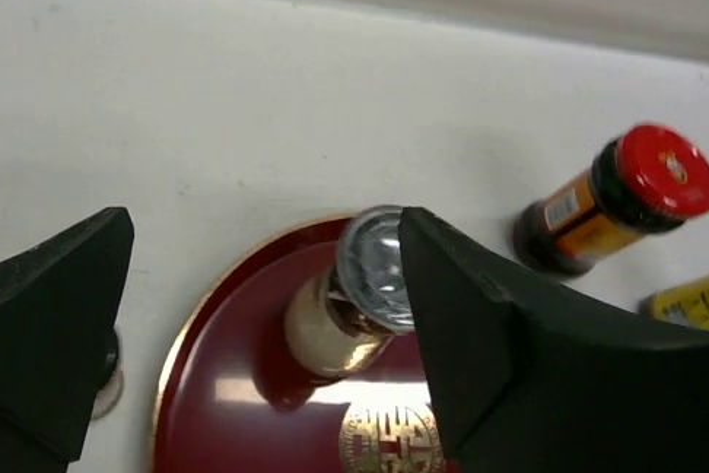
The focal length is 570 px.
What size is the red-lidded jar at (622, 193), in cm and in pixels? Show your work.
Real size ≈ 14.2 cm
Edge pixels: (515, 247), (701, 154)
Size in the image = √((701 − 515)² + (247 − 154)²) = 208 px
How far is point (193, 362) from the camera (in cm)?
35.4
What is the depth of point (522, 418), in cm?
7.0
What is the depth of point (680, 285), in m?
0.427
